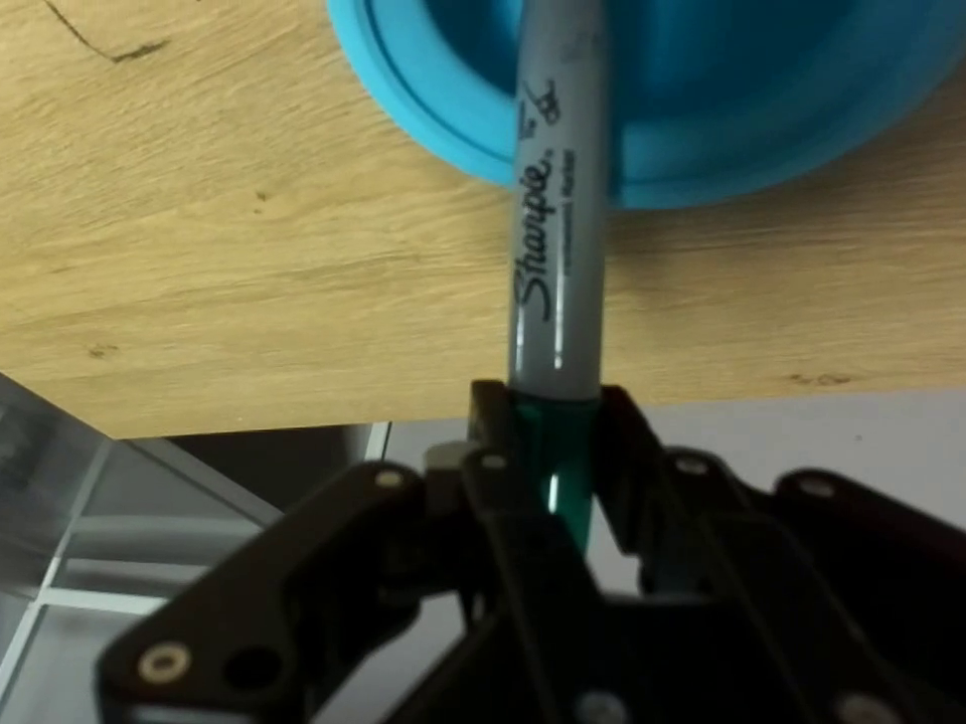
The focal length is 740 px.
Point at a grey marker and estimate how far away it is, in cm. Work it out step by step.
Pixel: (562, 78)
Edge pixels: (516, 198), (606, 200)
Span in the image = √((606 - 516)² + (200 - 198)²) = 90 px
Actual span ≈ 1.8 cm
Distance from the camera = focal length × actual span / span in the image = 740 × 1.8 / 90 = 14.8 cm
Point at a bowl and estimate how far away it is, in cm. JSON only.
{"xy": [760, 81], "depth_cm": 16.8}
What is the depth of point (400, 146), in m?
0.26
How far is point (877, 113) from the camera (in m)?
0.16
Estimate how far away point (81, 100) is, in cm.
27.2
